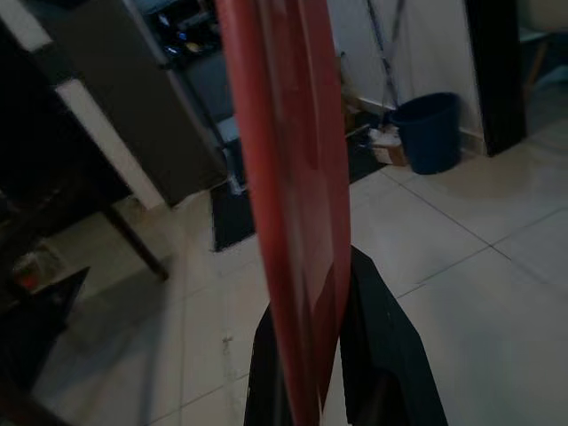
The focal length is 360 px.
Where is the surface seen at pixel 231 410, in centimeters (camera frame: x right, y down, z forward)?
(-14.7, 56.4, 102.1)

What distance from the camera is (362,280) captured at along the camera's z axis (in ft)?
0.262

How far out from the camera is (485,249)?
108.7 centimetres

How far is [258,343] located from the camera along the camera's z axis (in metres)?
0.071

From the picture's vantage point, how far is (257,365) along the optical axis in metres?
0.070

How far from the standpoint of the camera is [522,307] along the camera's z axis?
912mm

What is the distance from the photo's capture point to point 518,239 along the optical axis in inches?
41.76

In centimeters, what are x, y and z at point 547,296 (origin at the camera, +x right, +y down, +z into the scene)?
(65.9, 21.6, 90.4)

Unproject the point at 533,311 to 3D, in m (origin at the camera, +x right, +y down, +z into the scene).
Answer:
(0.617, 0.250, 0.892)

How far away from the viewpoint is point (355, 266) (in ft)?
0.277

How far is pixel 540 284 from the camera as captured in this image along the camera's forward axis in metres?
0.933

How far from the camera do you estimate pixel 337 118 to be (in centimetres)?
9.4
